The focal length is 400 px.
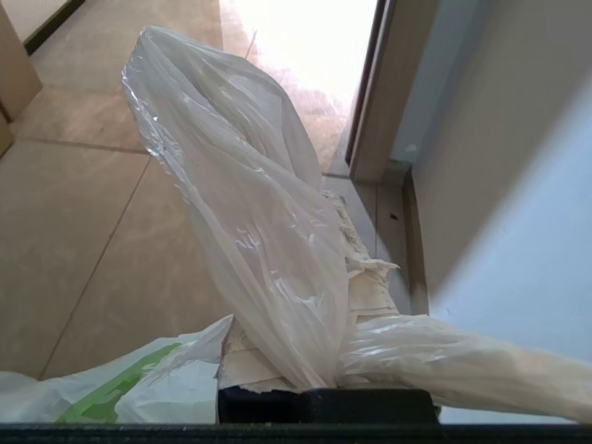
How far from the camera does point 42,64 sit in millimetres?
1328

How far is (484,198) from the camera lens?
0.61 m

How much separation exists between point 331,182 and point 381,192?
0.428ft

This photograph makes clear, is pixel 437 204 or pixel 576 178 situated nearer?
pixel 576 178

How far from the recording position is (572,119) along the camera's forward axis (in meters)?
0.43

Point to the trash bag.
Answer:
(244, 203)

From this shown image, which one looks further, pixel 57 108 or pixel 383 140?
pixel 57 108

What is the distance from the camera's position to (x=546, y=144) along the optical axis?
0.47 m

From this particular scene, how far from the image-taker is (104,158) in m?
1.06

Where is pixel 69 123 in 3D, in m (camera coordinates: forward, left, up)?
(1.144, 0.675, 0.296)

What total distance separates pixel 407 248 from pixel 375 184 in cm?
20.6

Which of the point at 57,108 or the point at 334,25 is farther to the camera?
the point at 334,25

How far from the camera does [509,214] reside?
530mm

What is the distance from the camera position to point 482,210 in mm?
607

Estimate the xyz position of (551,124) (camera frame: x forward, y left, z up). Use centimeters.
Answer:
(46.3, -28.6, 10.9)

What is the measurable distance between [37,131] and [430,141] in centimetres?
107.5

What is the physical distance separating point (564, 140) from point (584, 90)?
0.05 metres

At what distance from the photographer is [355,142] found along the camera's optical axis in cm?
99.9
